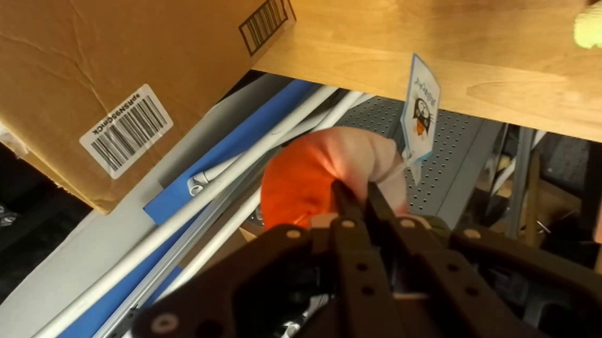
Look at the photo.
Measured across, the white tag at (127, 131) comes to 4.7 cm.
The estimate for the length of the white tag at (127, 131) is 7.5 cm.
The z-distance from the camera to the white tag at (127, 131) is 34.1 cm.
